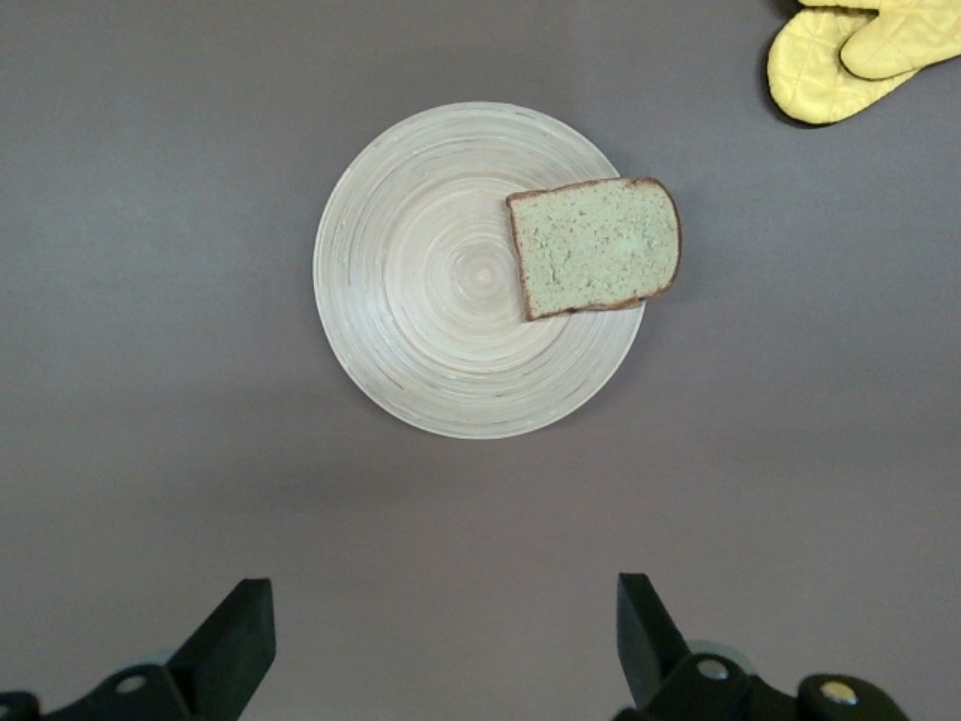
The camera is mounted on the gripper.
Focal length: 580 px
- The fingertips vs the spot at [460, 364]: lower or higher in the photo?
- The fingertips are lower in the photo.
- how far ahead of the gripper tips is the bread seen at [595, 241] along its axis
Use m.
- 0.35 meters along the approach axis.
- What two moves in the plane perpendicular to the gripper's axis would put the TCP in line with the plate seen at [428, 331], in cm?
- It's 4 centimeters left and 6 centimeters up.
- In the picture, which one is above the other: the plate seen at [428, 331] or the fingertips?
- The plate seen at [428, 331] appears above the fingertips in the picture.
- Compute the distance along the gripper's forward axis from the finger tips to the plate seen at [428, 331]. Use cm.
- 40 centimeters ahead.
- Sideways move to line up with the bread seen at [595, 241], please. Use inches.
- Probably 4 inches right.
